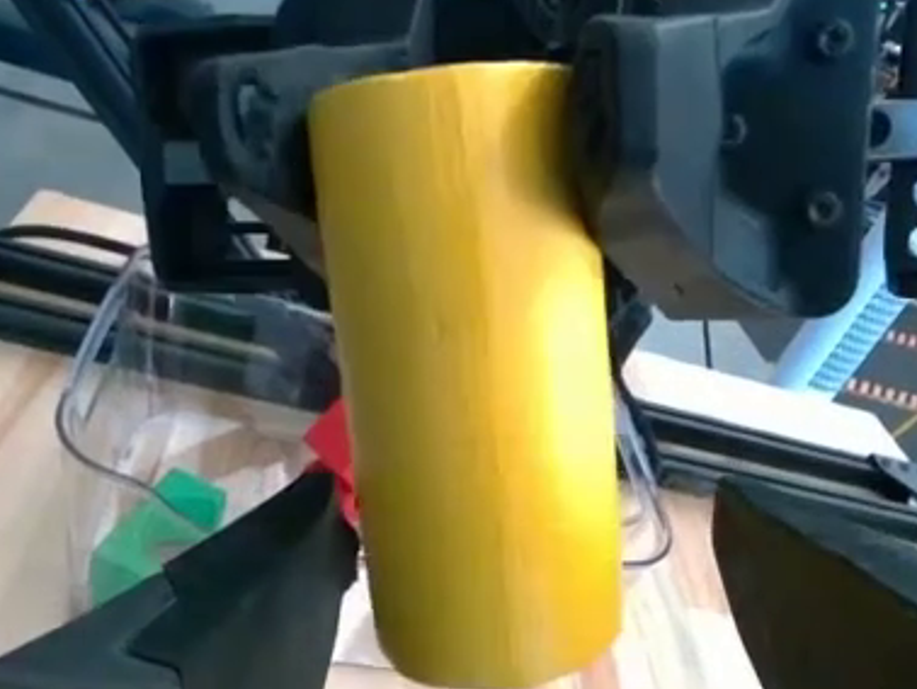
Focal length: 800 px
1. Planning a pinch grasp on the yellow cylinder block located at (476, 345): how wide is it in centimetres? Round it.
3
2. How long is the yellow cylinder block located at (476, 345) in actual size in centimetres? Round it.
6
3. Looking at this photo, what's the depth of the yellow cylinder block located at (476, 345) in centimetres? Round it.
8
